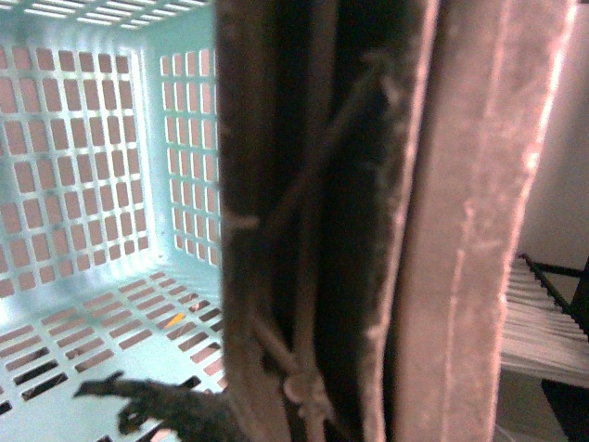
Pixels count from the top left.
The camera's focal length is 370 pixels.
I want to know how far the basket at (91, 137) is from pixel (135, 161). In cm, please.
A straight line from the basket at (91, 137) to pixel (135, 161) would be 4.2cm long.

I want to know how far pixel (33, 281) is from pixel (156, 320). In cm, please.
A straight line from pixel (33, 281) to pixel (156, 320) would be 9.9cm long.

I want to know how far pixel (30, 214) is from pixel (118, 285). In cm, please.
A straight line from pixel (30, 214) to pixel (118, 285) would be 9.0cm long.

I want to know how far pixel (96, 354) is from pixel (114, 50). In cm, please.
A straight line from pixel (96, 354) to pixel (114, 50) would be 22.9cm long.

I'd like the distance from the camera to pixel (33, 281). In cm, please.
The distance from the camera to pixel (33, 281) is 28.2cm.

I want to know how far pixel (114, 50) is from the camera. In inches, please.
Pixel (114, 50) sits 11.5in from the camera.

